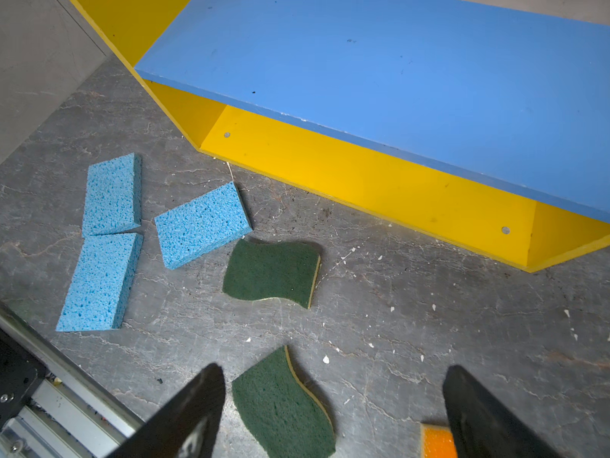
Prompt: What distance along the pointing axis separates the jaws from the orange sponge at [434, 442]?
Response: 7.9 cm

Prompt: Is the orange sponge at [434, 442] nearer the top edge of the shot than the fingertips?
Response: No

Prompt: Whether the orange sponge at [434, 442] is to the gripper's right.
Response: Yes

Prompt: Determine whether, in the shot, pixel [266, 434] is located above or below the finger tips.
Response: Below

